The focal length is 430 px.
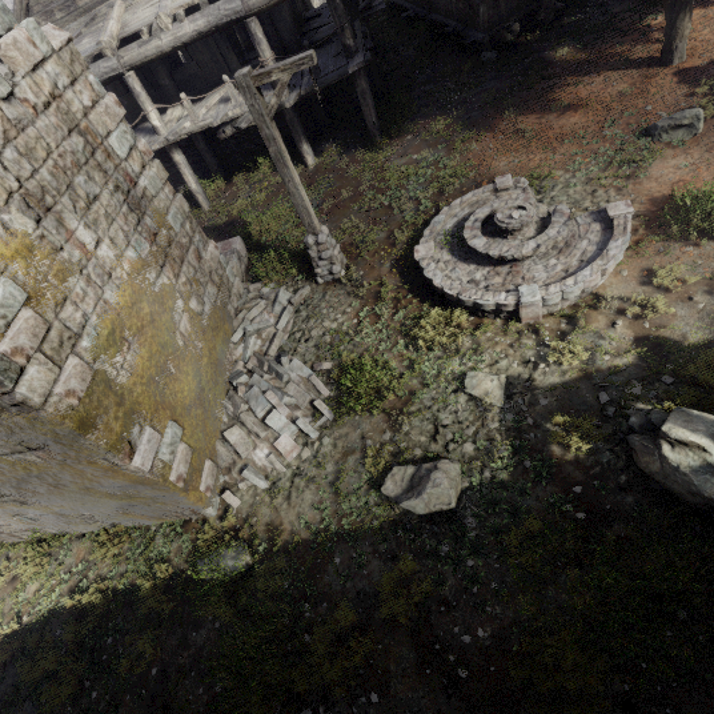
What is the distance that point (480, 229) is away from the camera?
9.45m

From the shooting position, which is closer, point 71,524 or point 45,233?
point 45,233

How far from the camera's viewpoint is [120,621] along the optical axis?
24.5 ft

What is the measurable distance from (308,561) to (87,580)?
16.7ft

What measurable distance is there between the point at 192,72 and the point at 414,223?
1032 centimetres

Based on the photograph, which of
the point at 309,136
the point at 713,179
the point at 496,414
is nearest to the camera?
the point at 496,414

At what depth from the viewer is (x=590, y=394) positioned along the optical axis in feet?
23.7

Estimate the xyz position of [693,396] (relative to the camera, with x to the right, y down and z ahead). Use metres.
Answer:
(5.11, 0.62, 6.68)

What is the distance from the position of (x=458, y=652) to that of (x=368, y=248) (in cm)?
900

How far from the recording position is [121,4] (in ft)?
44.2

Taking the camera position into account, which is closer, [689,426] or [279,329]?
[689,426]

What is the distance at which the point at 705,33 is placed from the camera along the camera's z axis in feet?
38.7

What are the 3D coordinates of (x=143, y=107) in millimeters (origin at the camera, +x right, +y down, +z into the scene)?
(-6848, -7943, 13705)

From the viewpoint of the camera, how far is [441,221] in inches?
408

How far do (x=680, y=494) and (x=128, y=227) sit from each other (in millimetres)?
9478

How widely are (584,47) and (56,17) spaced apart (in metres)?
16.8

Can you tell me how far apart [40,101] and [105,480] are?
5968 millimetres

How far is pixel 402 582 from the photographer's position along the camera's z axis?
6.42 m

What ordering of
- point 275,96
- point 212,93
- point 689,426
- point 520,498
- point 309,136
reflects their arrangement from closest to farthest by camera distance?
point 689,426 < point 520,498 < point 275,96 < point 212,93 < point 309,136

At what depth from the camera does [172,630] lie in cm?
723

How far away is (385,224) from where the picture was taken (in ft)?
38.5

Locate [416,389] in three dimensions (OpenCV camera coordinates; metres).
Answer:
(1.16, 0.66, 8.44)

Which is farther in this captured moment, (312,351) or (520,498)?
(312,351)
